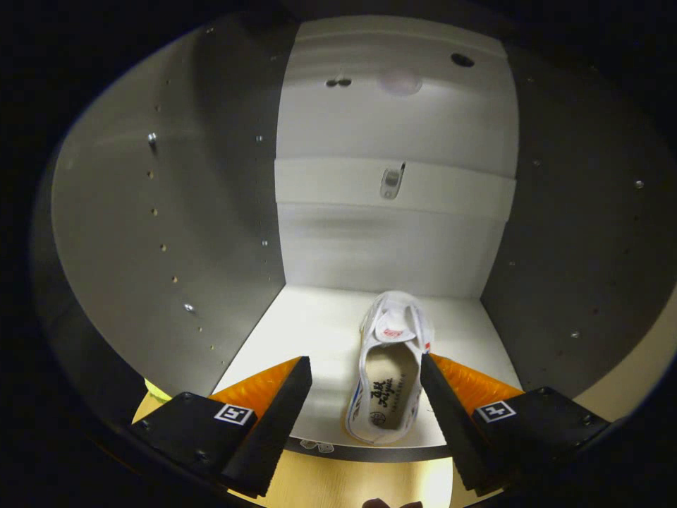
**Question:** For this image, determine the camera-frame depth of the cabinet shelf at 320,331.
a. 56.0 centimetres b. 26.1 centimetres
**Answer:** b

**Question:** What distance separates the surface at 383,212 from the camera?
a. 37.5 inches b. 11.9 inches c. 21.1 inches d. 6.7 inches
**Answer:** b

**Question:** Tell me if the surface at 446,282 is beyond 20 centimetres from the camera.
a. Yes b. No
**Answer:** a

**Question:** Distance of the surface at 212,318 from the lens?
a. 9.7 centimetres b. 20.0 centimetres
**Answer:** b

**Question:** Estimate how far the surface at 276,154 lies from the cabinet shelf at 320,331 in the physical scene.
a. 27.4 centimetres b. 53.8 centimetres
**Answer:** a

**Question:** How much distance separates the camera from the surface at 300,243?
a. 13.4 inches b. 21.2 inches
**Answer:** a

